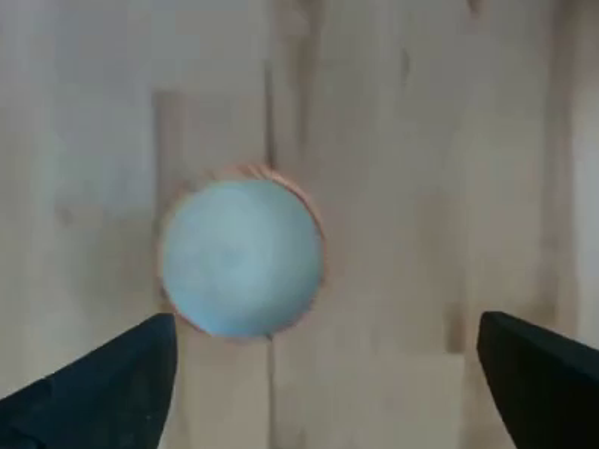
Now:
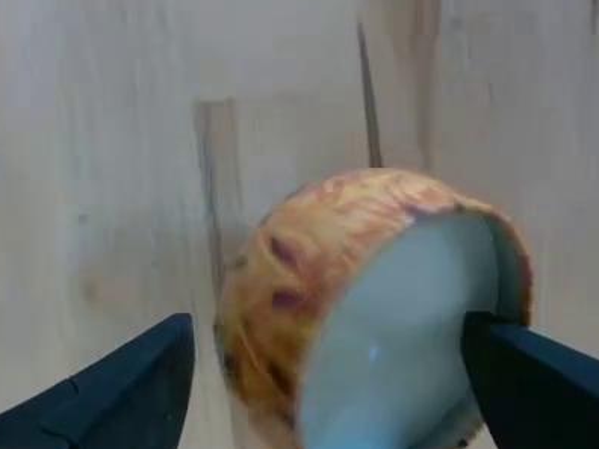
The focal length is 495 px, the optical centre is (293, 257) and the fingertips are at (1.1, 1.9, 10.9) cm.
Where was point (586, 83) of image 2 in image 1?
[398, 112]
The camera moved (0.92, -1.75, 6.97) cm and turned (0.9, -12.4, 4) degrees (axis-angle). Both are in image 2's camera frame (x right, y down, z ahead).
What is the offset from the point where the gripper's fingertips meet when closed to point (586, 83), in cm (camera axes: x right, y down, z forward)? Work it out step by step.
Same point in image 1: (398, 112)
Lens distortion: small
Without the rotation = (398, 112) rotated by (-0.9, 12.4, -4) degrees = (505, 99)
Disparity in x = 505 - 586 = -81 px
Pixels from centre = 505 - 293 = 212 px
Depth = (focal length * move right - pixels from centre * move ahead) / disparity = (495 * 0.92 - 212 * 6.97) / (-81) = (455.4 - 1477.64) / (-81) = -1022.24 / (-81) = 12.6 cm
Right of the camera ~ 7.6 cm
Down from the camera ~ -4.5 cm
From the fingertips = (right, down, depth) - fingertips = (7.6, -4.5, 12.6) - (1.1, 1.9, 10.9) = (6.5, -6.4, 1.7) cm
Between the fingers? no
